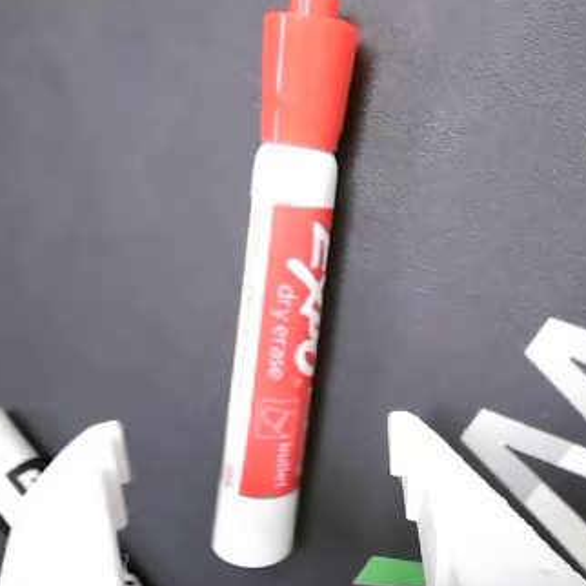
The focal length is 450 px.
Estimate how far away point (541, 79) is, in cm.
10.5
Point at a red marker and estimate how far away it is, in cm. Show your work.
Location: (281, 335)
Endpoints: (244, 273), (325, 282)
Apparent size = √((325 − 244)² + (282 − 273)²) = 81 px
Physical size ≈ 2.2 cm
Distance from the camera = focal length × physical size ÷ apparent size = 450 × 2.2 ÷ 81 = 12.2 cm
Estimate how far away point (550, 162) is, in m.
0.107
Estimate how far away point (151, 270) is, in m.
0.148
